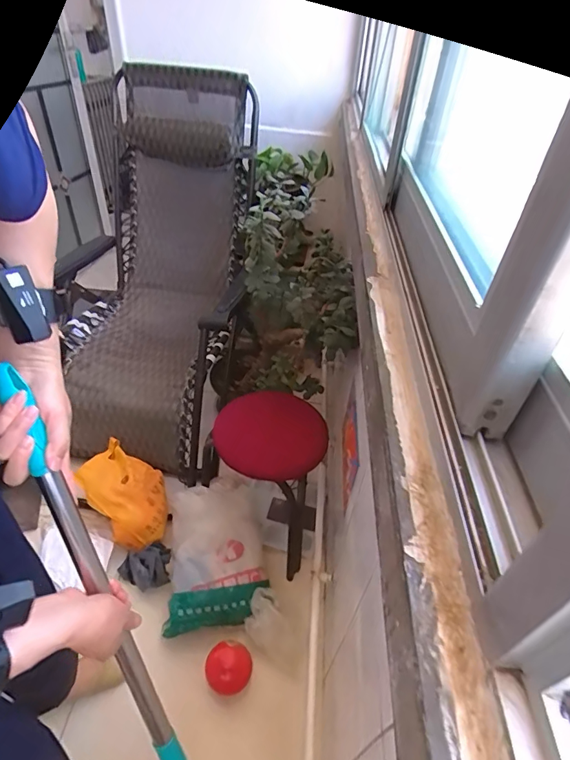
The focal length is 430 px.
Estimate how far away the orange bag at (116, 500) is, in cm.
127.9
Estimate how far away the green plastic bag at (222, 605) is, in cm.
110.5
